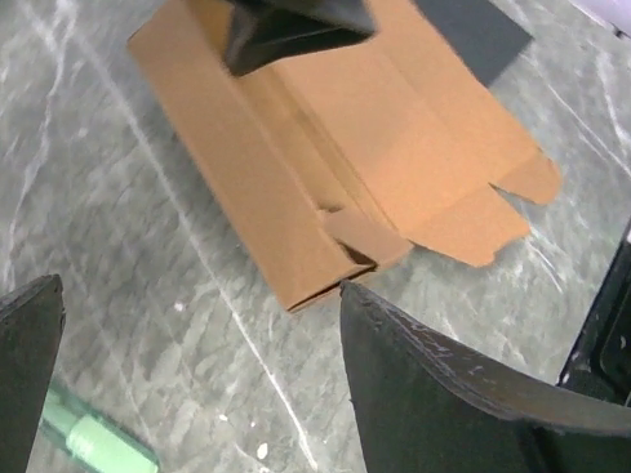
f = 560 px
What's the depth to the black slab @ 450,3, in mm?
The depth is 475mm.
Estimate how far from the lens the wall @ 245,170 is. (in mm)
278mm or so.
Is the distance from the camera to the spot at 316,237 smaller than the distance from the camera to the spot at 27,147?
yep
